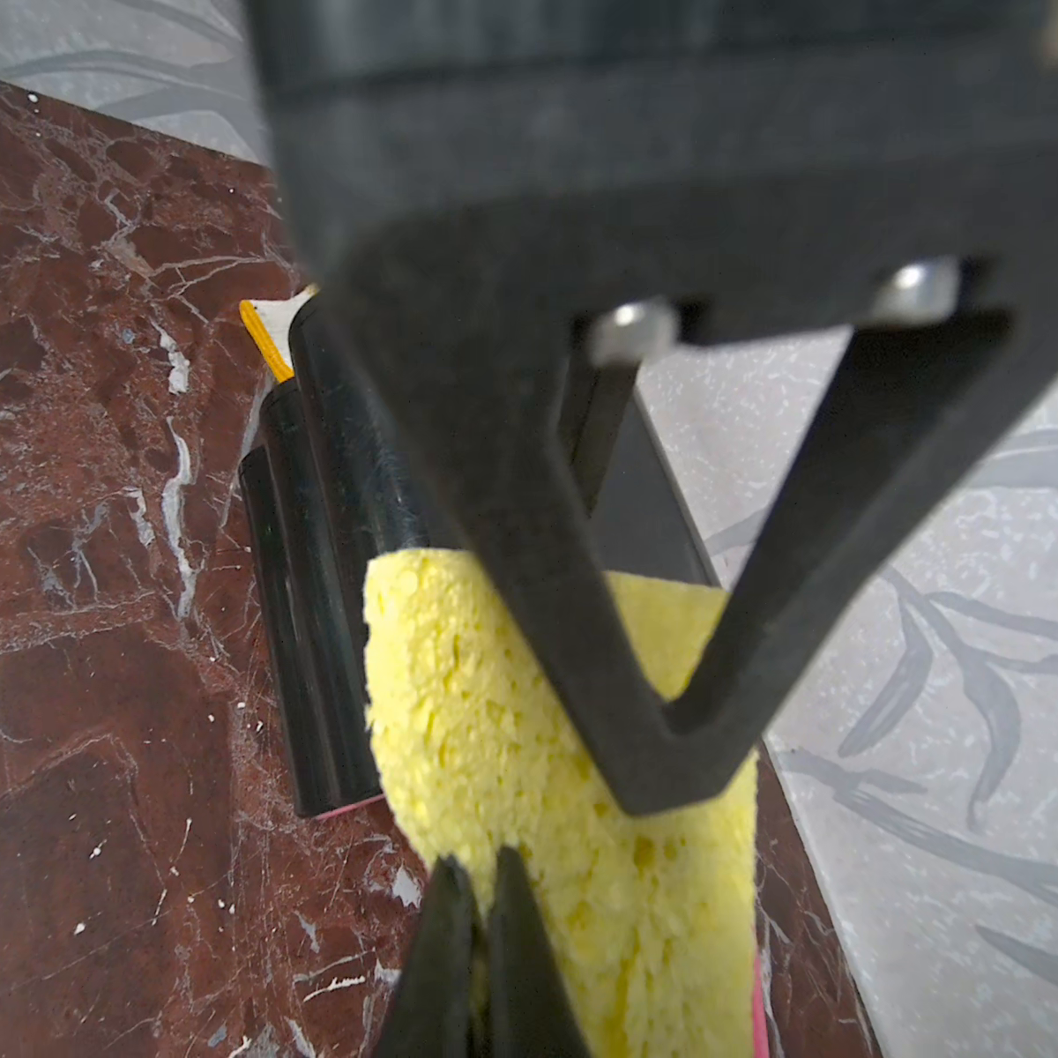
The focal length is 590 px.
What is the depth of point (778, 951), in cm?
45.5
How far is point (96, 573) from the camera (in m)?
0.33
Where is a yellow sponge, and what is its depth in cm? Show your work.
Location: (489, 777)
Edges: (371, 563), (750, 995)
Size in the image = √((750 − 371)² + (995 − 563)²) = 575 px
True size ≈ 9.9 cm
Depth = focal length × true size / size in the image = 590 × 9.9 / 575 = 10.2 cm
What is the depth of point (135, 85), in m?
0.50
